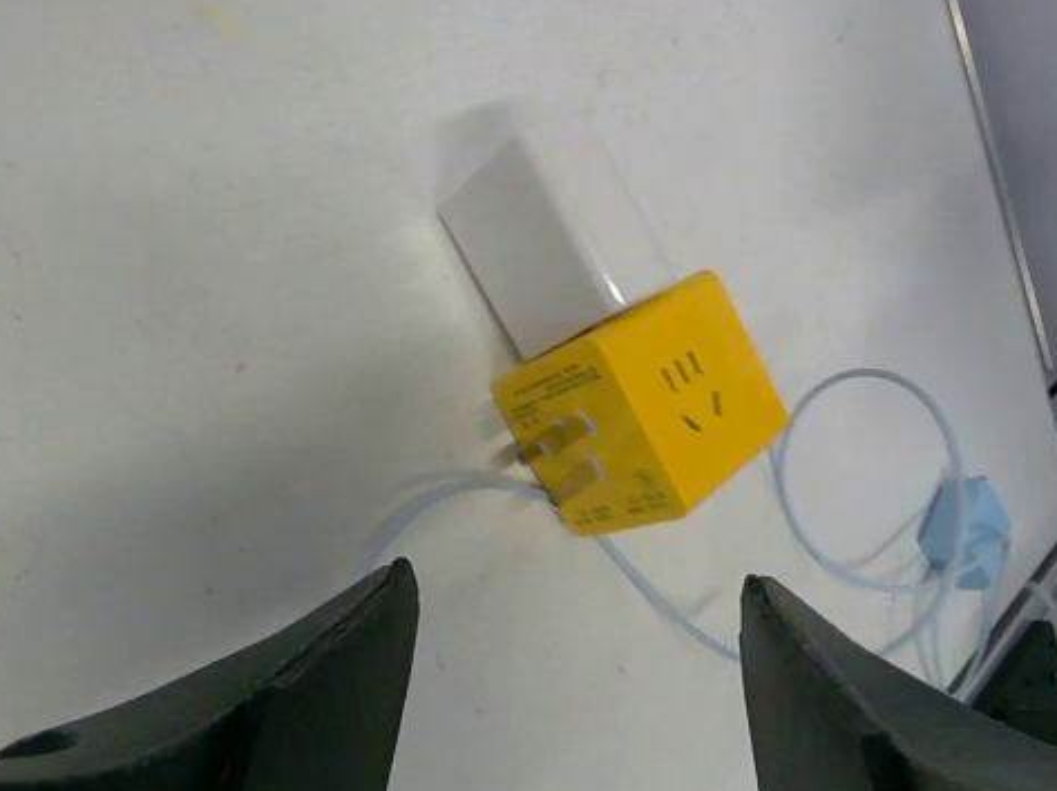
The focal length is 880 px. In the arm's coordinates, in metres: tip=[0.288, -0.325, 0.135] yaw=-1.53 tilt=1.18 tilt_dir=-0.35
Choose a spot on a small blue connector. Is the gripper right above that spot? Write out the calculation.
Small blue connector: at (988, 523)
Going straight down, the gripper lands at: (293, 596)
Gap right in the picture ≈ 0.349 m
Gap up in the picture ≈ 0.044 m
Picture right, in the arm's axes = (cos(yaw), sin(yaw)) = (cos(-1.53), sin(-1.53)) = (0.041, -0.999)
Picture up, in the arm's axes = (-sin(yaw), cos(yaw)) = (0.999, 0.041)
Move = gap right · picture right + gap up · picture up = 0.349 · (0.041, -0.999) + 0.044 · (0.999, 0.041) = (0.058, -0.347) m
Goal = tip + move = (0.288, -0.325) + (0.058, -0.347) = (0.346, -0.672) m
Distance to move = √(0.058² + (-0.347)²) = 0.352 m
Lined up (within 0.02 m)? 0.352 ≥ 0.02, so no
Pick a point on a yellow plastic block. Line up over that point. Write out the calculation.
Yellow plastic block: at (631, 418)
Going straight down, the gripper lands at: (293, 596)
Gap right in the picture ≈ 0.070 m
Gap up in the picture ≈ 0.051 m
Picture right, in the arm's axes = (cos(yaw), sin(yaw)) = (cos(-1.53), sin(-1.53)) = (0.041, -0.999)
Picture up, in the arm's axes = (-sin(yaw), cos(yaw)) = (0.999, 0.041)
Move = gap right · picture right + gap up · picture up = 0.070 · (0.041, -0.999) + 0.051 · (0.999, 0.041) = (0.054, -0.068) m
Goal = tip + move = (0.288, -0.325) + (0.054, -0.068) = (0.342, -0.393) m
Distance to move = √(0.054² + (-0.068)²) = 0.087 m
Lined up already (within 0.02 m)? 0.087 ≥ 0.02, so no
